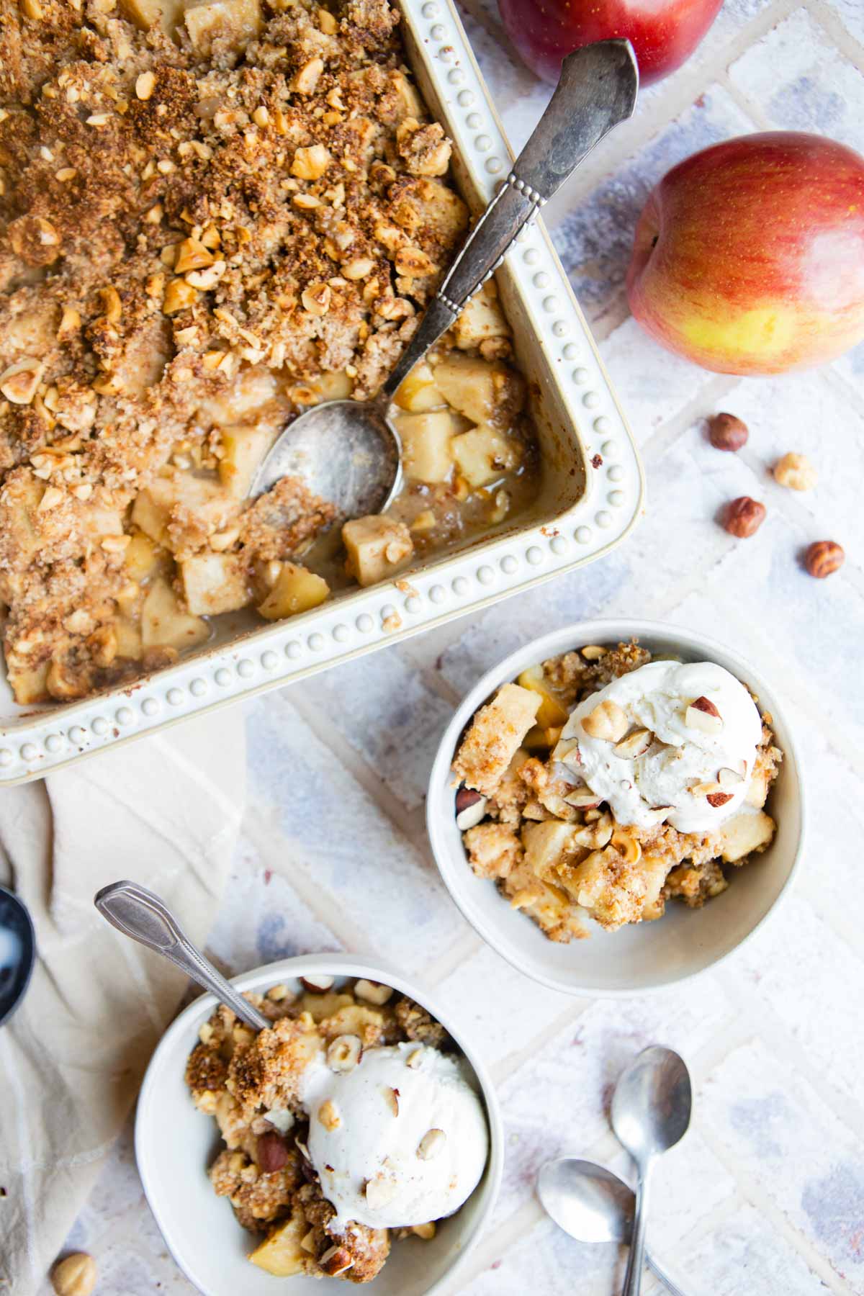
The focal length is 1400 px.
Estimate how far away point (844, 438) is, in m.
0.51
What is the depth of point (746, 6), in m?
0.50
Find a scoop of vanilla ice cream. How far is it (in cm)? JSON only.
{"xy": [672, 747], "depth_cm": 44.7}
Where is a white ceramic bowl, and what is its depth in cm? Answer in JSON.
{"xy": [641, 939], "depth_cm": 48.7}
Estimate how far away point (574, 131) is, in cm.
42.7
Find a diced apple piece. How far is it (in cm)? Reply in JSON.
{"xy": [495, 738], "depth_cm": 46.0}
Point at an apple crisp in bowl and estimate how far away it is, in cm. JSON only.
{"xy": [615, 806], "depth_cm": 46.0}
